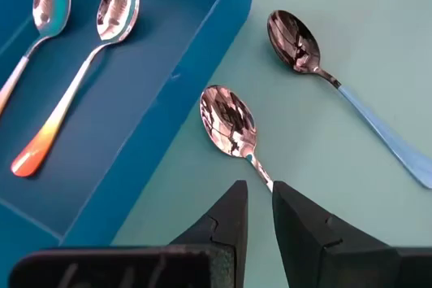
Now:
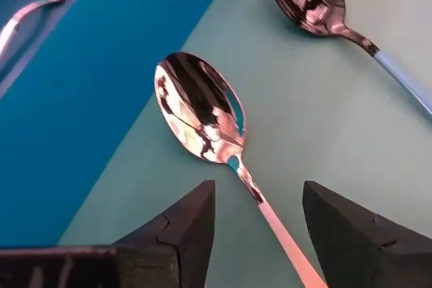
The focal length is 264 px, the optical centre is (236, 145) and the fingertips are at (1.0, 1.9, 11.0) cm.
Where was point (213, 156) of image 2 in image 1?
[237, 153]
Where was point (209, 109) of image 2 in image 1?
[235, 123]
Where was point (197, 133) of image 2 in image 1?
[228, 139]
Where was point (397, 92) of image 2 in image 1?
[352, 112]
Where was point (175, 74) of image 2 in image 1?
[214, 99]
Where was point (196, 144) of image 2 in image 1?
[227, 146]
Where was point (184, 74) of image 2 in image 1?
[219, 99]
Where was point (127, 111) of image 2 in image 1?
[178, 123]
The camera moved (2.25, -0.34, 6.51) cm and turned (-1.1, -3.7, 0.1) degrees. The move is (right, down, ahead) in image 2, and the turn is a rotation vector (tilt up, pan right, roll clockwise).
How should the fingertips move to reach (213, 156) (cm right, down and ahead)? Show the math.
Same point in image 1: (237, 153)
Lens distortion: small
Without the rotation = (237, 153) rotated by (1.1, 3.7, -0.1) degrees = (254, 148)
Parallax in x = 254 − 213 = 41 px
Pixels from centre = 254 − 236 = 18 px
Depth = (focal length × move right − pixels from centre × move ahead) / parallax = (264 × 2.25 − 18 × 6.51) / 41 = (594 − 117.18) / 41 = 476.82 / 41 = 11.6 cm
Right of the camera = (x − centre x) × depth / focal length = (213 − 236) × 11.6 / 264 = -1.0 cm
Down from the camera = (y − centre y) × depth / focal length = (156 − 145) × 11.6 / 264 = 0.5 cm
Offset = (right, down, depth) − fingertips = (-1.0, 0.5, 11.6) − (1.0, 1.9, 11.0) = (-2.0, -1.4, 0.6) cm
Between the fingers? maybe
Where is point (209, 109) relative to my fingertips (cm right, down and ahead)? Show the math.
Same point in image 1: (235, 123)
Lens distortion: small
Without the rotation = (235, 123) rotated by (1.1, 3.7, -0.1) degrees = (252, 118)
Parallax in x = 252 − 209 = 43 px
Pixels from centre = 252 − 236 = 16 px
Depth = (focal length × move right − pixels from centre × move ahead) / parallax = (264 × 2.25 − 16 × 6.51) / 43 = (594 − 104.16) / 43 = 489.84 / 43 = 11.4 cm
Right of the camera = (x − centre x) × depth / focal length = (209 − 236) × 11.4 / 264 = -1.2 cm
Down from the camera = (y − centre y) × depth / focal length = (109 − 145) × 11.4 / 264 = -1.6 cm
Offset = (right, down, depth) − fingertips = (-1.2, -1.6, 11.4) − (1.0, 1.9, 11.0) = (-2.2, -3.5, 0.4) cm
Between the fingers? no
